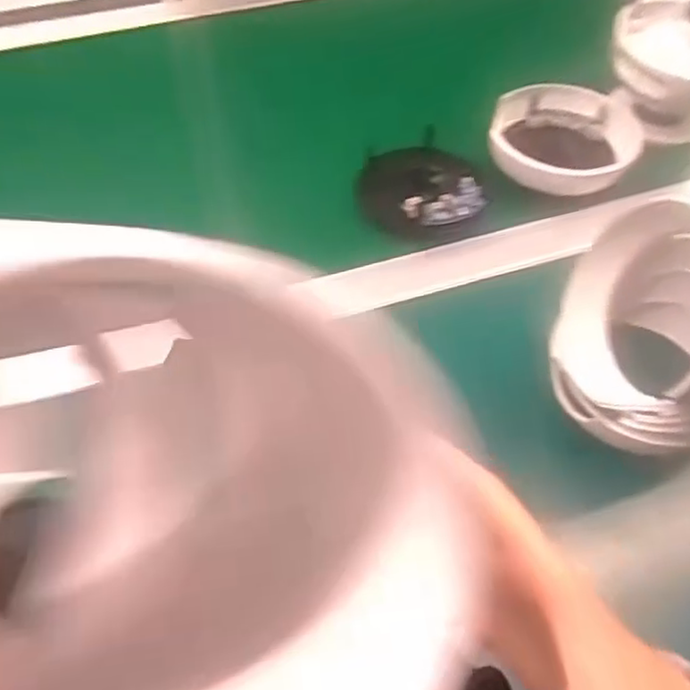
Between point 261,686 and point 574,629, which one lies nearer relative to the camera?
point 261,686

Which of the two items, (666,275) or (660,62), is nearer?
(666,275)

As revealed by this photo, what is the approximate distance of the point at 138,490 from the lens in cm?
19.0

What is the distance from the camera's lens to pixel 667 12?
565mm

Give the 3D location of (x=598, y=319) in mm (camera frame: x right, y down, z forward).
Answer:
(162, -16, 421)

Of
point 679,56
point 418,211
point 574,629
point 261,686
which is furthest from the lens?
point 679,56

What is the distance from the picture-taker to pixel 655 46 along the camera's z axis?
1.873 feet

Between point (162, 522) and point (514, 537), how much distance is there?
0.12 meters

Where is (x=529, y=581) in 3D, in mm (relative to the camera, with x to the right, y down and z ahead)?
(65, 84, 229)

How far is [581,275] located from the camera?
1.338 ft

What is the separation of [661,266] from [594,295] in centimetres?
4.8

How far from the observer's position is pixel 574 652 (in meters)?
0.22

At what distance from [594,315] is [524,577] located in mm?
234

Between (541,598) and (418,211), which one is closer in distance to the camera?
(541,598)

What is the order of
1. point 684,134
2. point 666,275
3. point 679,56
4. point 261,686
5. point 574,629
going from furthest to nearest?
point 684,134 → point 679,56 → point 666,275 → point 574,629 → point 261,686

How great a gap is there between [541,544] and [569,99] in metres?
0.45

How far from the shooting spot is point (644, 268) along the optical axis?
1.358ft

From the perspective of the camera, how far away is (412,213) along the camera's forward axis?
0.50 metres

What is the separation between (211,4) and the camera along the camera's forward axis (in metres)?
0.74

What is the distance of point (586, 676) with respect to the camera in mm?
210

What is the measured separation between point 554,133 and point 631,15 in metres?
0.13

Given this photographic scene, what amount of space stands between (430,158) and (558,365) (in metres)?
0.21

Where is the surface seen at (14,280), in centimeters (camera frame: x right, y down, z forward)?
(-4.0, -0.8, 8.1)
